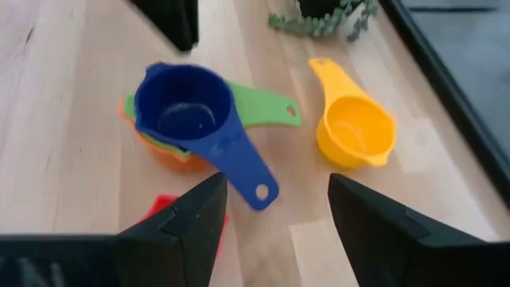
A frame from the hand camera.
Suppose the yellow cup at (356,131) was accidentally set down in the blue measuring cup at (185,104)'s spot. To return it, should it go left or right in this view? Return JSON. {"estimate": "right"}
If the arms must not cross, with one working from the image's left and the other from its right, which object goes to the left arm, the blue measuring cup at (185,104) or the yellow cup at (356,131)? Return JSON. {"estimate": "the blue measuring cup"}
